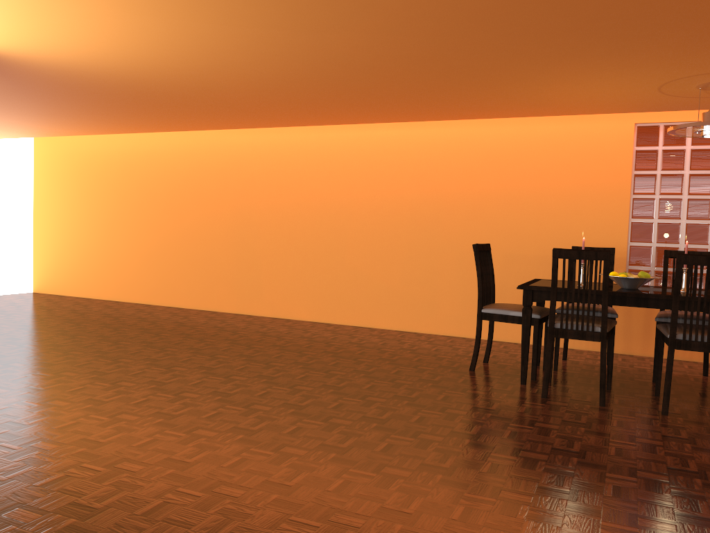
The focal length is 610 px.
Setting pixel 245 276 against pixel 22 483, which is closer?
pixel 22 483

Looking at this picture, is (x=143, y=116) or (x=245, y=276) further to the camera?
(x=245, y=276)

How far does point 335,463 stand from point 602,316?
169cm

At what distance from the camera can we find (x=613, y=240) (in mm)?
4619

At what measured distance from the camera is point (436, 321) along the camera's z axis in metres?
5.21

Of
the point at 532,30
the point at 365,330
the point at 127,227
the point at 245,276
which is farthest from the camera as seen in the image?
the point at 127,227

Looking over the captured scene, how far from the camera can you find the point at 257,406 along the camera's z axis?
9.65 feet

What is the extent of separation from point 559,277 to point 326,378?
2.23m

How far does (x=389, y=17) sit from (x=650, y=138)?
2.88 m

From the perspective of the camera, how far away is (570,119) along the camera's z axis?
4.71 metres

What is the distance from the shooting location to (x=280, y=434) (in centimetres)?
255

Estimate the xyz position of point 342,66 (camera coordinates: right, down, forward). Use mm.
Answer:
(-68, -1053, 3249)

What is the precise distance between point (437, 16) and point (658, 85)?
1646 mm

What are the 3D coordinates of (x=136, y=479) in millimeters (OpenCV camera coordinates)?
(-731, 711, 2056)

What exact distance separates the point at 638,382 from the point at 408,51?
2398mm

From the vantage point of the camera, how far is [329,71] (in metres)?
3.34

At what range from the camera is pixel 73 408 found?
281 centimetres

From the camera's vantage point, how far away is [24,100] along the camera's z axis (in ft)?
14.7

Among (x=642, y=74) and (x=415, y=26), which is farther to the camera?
(x=642, y=74)

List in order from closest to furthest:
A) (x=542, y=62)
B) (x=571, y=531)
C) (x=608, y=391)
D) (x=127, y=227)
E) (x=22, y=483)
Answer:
(x=571, y=531), (x=22, y=483), (x=542, y=62), (x=608, y=391), (x=127, y=227)

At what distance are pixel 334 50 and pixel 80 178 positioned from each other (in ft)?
15.9

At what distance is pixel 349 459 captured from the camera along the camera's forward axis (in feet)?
7.54

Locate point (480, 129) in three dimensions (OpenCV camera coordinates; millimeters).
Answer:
(1016, -1112, 4993)
